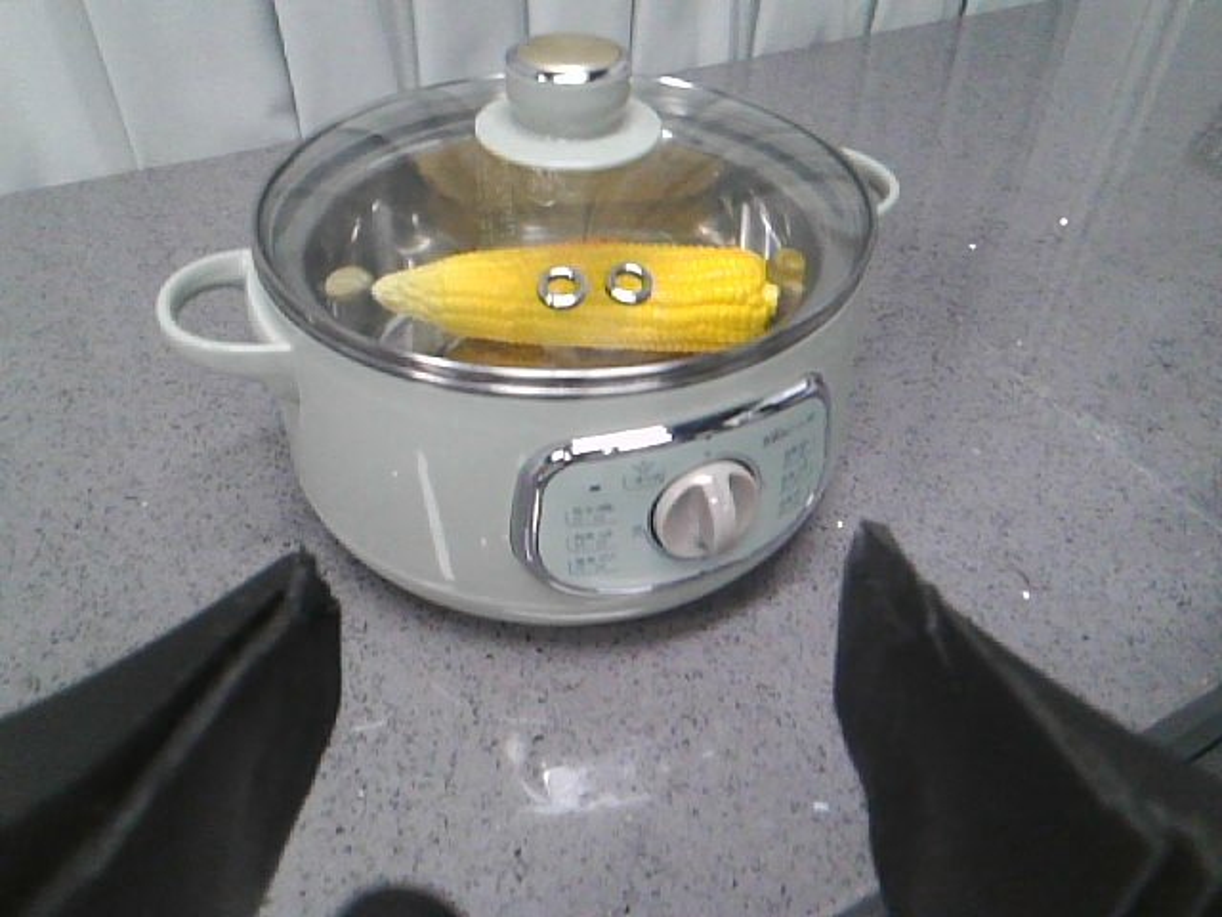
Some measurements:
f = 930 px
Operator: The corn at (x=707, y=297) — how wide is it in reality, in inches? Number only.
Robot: 1.8
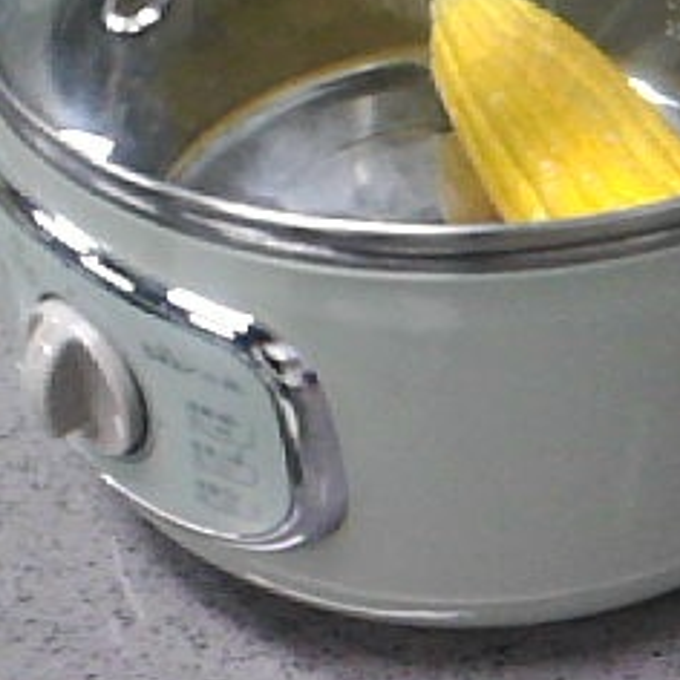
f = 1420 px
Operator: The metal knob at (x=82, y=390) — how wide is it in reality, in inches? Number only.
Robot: 1.4
